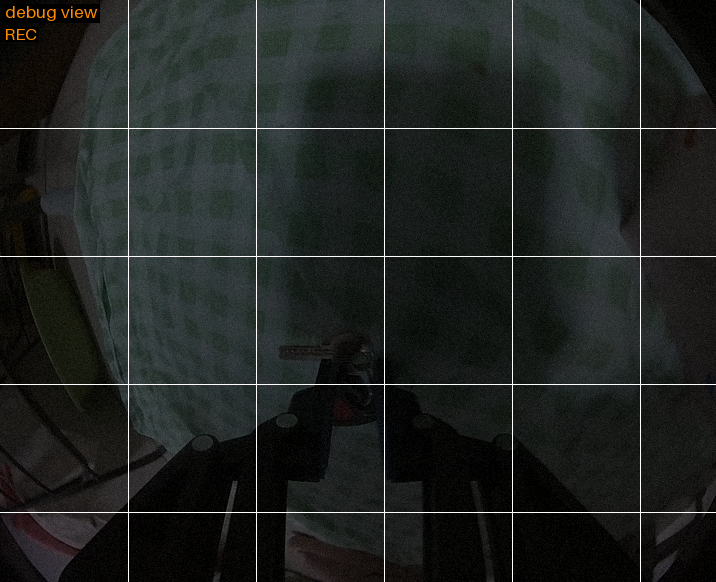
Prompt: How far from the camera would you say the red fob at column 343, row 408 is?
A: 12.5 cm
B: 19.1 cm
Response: A

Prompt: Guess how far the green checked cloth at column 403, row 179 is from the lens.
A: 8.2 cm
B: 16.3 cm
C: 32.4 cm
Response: A

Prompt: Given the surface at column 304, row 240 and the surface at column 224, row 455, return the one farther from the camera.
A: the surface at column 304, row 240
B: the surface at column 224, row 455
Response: A

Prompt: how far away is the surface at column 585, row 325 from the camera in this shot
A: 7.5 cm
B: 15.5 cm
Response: A

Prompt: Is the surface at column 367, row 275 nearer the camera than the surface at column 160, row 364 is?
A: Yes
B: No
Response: A

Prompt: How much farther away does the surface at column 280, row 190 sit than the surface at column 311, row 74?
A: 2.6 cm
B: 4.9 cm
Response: A

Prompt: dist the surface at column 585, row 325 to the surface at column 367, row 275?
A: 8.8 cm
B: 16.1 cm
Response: A

